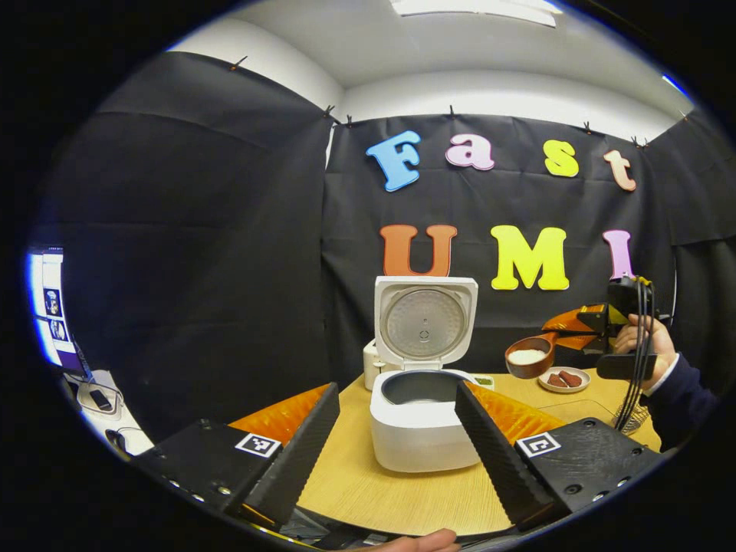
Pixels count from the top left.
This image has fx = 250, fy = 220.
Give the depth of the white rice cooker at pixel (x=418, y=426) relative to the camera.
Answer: about 25.9 cm
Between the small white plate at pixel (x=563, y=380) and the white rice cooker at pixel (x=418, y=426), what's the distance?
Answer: about 67.2 cm
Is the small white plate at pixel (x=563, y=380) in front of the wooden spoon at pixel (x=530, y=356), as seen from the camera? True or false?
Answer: false
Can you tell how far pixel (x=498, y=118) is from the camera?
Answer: about 84.2 cm
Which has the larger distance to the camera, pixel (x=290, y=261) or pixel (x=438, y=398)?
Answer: pixel (x=290, y=261)
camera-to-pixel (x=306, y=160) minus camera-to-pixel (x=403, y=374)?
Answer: about 46.3 cm
